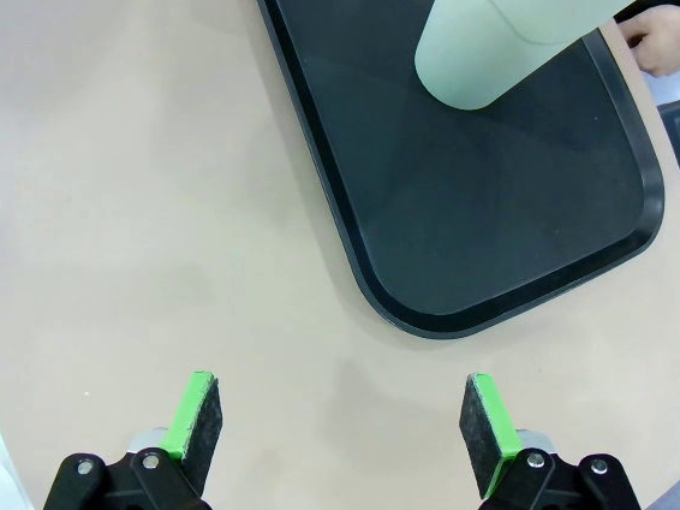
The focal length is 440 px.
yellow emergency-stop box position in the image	no yellow emergency-stop box in view
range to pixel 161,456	3.5 inches
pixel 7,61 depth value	10.2 inches
